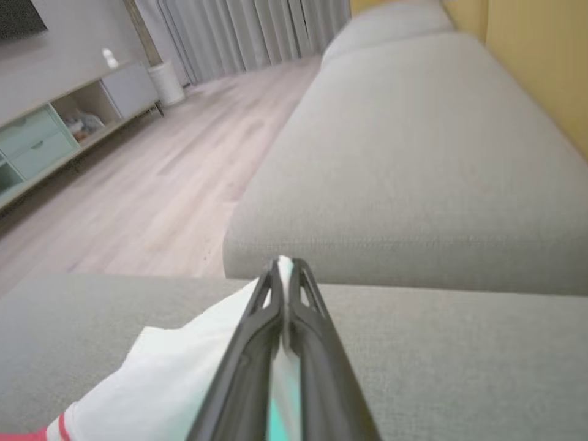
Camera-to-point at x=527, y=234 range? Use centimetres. 35.1 centimetres
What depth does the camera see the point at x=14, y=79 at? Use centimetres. 193.3 centimetres
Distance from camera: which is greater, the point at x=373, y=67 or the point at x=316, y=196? The point at x=373, y=67
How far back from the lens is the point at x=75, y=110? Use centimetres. 229.6 centimetres
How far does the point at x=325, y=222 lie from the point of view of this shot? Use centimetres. 43.7 centimetres
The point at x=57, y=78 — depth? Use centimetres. 220.4 centimetres
